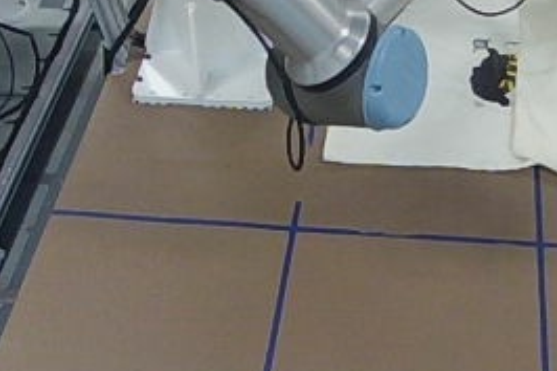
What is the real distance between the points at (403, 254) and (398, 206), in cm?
10.0
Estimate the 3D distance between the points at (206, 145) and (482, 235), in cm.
51.3
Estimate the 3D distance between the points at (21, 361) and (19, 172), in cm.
143.1
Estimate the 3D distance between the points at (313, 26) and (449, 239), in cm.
52.9
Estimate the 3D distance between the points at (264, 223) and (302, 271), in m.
0.116
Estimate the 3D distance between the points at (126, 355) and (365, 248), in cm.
39.3
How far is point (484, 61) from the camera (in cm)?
148.9
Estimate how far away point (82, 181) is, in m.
1.312
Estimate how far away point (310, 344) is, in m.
1.140
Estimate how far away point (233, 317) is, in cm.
116.3
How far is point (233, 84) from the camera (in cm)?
144.1
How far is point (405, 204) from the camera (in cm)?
129.2
